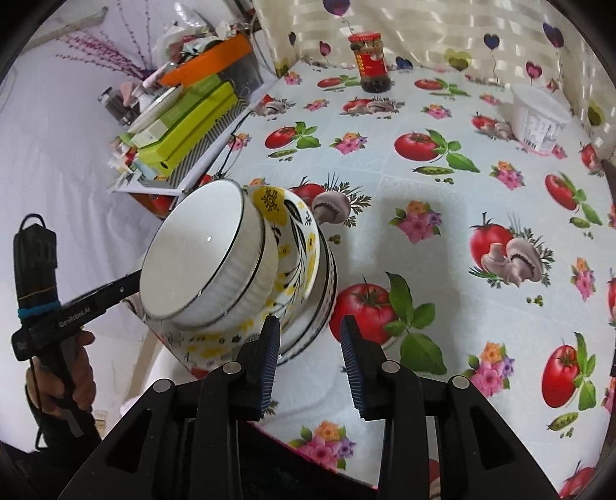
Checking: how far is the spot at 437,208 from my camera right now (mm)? 240 millimetres
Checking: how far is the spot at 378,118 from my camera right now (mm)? 343 millimetres
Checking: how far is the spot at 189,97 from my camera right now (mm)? 409 millimetres
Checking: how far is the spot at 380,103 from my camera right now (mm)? 363 millimetres
